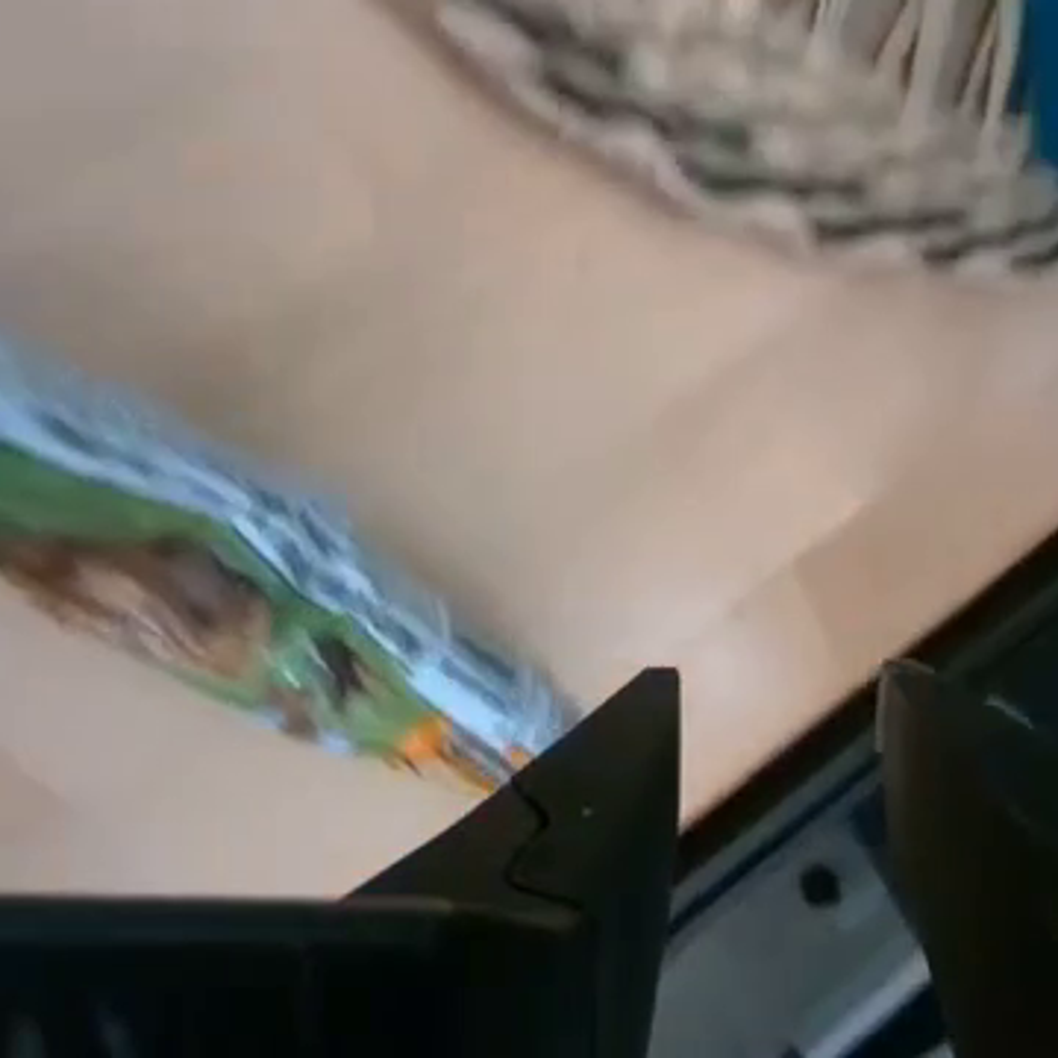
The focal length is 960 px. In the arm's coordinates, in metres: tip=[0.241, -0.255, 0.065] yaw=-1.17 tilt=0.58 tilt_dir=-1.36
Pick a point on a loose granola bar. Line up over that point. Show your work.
Loose granola bar: pixel (154, 553)
Going straight down, the gripper lands at: (500, 502)
Offset right in the picture: about -0.053 m
Offset up in the picture: about 0.013 m (as if seen from straight overhead; perspective puts the point's pixel below the landing spot)
Picture right, in the arm's axes = (cos(yaw), sin(yaw)) = (cos(-1.17), sin(-1.17)) = (0.390, -0.921)
Picture up, in the arm's axes = (-sin(yaw), cos(yaw)) = (0.921, 0.390)
Move = offset right * picture right + offset up * picture up = -0.053 * (0.390, -0.921) + 0.013 * (0.921, 0.390) = (-0.009, 0.054) m
New position = tip + move = (0.241, -0.255) + (-0.009, 0.054) = (0.232, -0.201) m
Distance to move = sqrt((-0.009)^2 + 0.054^2) = 0.055 m
Lined up before the move (within 0.02 m)? 0.055 >= 0.02, so no
